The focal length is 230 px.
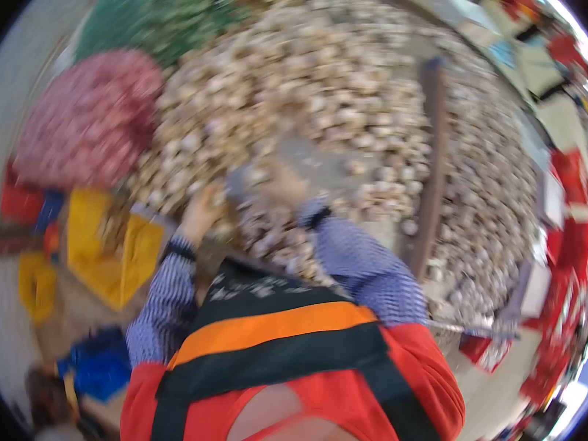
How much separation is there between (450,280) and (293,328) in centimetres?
70.5

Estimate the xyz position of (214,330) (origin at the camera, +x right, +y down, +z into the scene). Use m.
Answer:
(-0.091, 0.127, 0.227)

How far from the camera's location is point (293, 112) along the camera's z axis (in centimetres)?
54.7

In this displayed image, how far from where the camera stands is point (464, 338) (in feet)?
4.999

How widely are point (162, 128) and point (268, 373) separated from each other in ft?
1.844

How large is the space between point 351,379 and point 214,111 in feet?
1.872

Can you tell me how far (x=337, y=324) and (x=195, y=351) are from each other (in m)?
0.166

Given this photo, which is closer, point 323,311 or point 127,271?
point 323,311

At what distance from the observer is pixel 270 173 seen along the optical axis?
49.5 cm

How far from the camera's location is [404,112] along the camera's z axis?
560 mm

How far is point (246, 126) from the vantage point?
1.795 ft

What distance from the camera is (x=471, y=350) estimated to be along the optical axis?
1392 millimetres

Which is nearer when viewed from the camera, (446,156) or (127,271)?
(446,156)

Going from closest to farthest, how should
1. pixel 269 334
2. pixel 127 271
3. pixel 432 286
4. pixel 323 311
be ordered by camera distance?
pixel 269 334 < pixel 323 311 < pixel 432 286 < pixel 127 271

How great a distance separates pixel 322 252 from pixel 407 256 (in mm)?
369

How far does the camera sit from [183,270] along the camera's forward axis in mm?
399

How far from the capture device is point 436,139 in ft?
1.867

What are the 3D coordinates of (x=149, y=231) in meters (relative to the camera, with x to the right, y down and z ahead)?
(-0.608, 0.045, 0.810)

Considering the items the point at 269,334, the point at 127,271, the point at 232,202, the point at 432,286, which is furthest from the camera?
the point at 127,271

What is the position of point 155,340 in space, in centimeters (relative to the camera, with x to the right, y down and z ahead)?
(-21.2, 18.1, 26.1)

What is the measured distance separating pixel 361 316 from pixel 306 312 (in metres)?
0.067

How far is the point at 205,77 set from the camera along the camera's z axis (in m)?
0.431

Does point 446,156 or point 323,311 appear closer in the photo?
point 323,311
